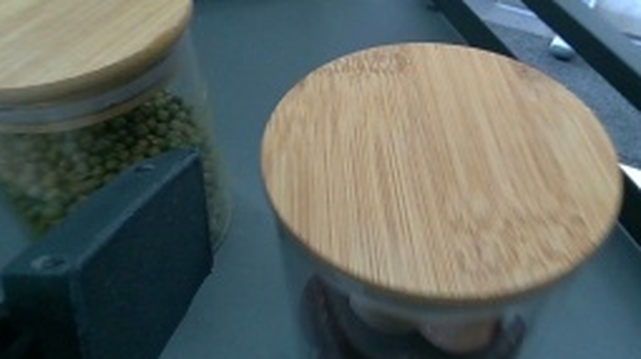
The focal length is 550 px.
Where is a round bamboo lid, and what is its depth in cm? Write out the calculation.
Location: (441, 171)
Opposite edges: (265, 131), (614, 218)
Size in the image = √((614 - 265)² + (218 - 131)²) = 360 px
Actual size ≈ 6.4 cm
Distance from the camera = focal length · actual size / size in the image = 550 · 6.4 / 360 = 9.8 cm
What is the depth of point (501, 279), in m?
0.08
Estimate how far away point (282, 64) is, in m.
0.27
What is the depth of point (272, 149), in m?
0.10
